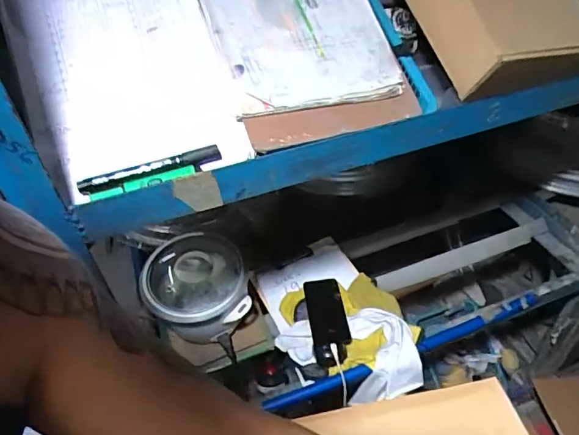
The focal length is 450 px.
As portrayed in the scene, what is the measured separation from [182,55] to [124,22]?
0.086 m

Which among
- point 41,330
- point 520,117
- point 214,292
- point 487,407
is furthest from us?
point 214,292

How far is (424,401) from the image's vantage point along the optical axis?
0.459 m

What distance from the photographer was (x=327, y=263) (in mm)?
1075

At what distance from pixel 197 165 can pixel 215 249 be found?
493 millimetres

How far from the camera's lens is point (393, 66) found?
56.9 cm

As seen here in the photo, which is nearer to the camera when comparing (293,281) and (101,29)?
(101,29)

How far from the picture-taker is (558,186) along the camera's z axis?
1.324 metres

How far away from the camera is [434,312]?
152.2cm

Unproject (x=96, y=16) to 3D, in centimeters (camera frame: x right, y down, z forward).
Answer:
(-23.2, -24.1, 54.1)

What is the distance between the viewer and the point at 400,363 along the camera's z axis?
0.875 meters

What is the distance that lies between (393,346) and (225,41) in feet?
2.133

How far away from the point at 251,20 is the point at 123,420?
1.553ft

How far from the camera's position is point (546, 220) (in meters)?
1.193

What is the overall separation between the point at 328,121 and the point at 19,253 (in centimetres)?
37.1

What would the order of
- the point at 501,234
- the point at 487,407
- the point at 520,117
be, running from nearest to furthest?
the point at 487,407, the point at 520,117, the point at 501,234

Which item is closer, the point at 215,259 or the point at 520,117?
the point at 520,117

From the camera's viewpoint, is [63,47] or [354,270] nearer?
[63,47]

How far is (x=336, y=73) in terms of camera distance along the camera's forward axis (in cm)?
54.9

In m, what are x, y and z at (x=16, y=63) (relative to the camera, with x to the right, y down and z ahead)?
(-0.303, -0.171, 0.500)

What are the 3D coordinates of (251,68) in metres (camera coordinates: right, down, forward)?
(-0.044, -0.173, 0.525)

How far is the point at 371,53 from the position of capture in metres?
0.575

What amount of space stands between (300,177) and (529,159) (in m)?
1.034
